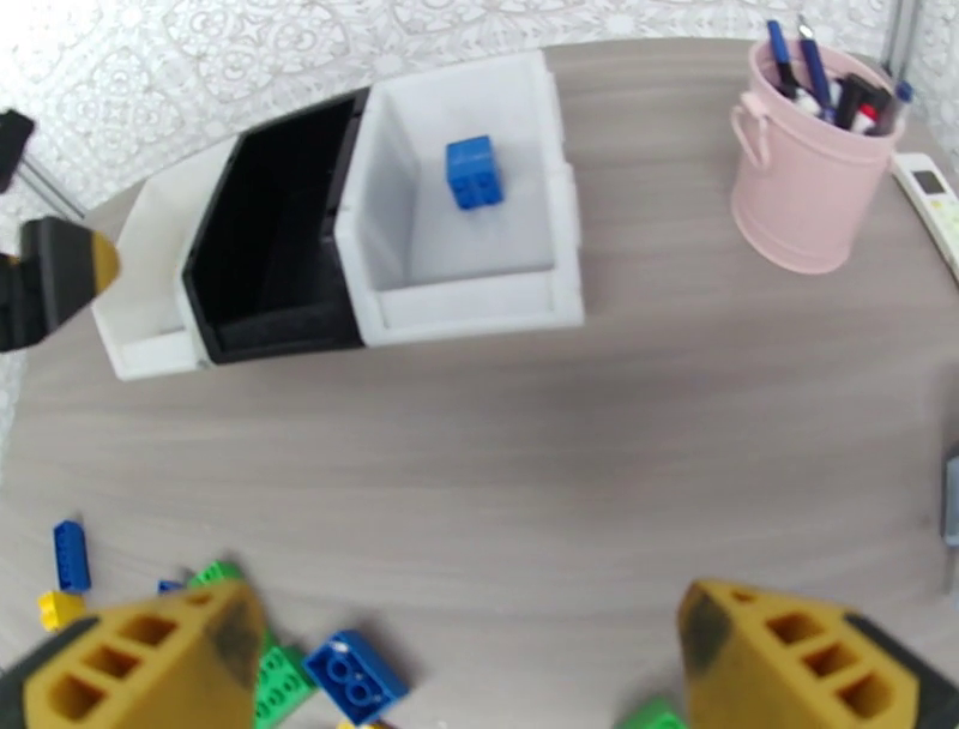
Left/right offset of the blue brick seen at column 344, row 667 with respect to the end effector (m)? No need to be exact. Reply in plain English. 0.07 meters left, roughly.
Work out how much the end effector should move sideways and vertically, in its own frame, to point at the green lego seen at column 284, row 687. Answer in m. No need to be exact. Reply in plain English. It's 0.10 meters left and 0.17 meters down in the gripper's frame.
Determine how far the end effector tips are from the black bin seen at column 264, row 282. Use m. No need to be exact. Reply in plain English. Close to 0.33 meters.
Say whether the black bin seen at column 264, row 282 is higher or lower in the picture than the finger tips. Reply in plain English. The black bin seen at column 264, row 282 is higher in the picture.
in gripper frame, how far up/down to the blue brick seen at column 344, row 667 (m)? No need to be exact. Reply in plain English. It's 0.16 meters down in the gripper's frame.
